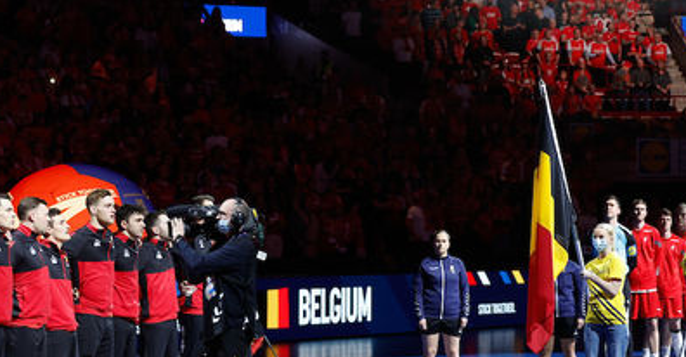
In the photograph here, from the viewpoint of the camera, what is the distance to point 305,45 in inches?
1441

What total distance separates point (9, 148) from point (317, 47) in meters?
13.3

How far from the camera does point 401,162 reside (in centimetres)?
3117

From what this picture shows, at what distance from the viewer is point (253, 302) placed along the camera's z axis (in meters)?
12.8

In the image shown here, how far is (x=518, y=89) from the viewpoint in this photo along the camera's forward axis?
118ft

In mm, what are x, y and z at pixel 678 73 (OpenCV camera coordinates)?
(8518, -2658, 39047)

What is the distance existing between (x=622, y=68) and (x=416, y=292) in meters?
20.5

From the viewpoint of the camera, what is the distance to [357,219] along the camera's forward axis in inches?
1149

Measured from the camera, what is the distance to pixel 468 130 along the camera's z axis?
33497mm

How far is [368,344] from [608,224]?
11564mm

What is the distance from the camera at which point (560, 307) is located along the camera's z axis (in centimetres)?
1871

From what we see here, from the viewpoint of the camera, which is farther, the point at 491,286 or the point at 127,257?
the point at 491,286

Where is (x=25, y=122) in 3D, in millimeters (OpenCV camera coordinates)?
(-5516, -986, 25725)

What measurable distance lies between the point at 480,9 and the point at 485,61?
2393 mm

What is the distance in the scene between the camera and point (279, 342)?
86.1 feet

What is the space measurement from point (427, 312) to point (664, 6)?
2634 centimetres

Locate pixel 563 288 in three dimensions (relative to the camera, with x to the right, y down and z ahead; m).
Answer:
(2.73, 1.37, 18.79)

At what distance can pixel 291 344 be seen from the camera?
86.2ft

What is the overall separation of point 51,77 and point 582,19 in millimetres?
17131

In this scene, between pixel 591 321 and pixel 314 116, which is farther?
pixel 314 116

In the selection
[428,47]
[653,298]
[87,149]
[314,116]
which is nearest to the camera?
[653,298]

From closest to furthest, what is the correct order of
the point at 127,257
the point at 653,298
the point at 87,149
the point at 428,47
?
the point at 127,257 < the point at 653,298 < the point at 87,149 < the point at 428,47

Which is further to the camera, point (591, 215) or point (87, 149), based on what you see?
point (591, 215)
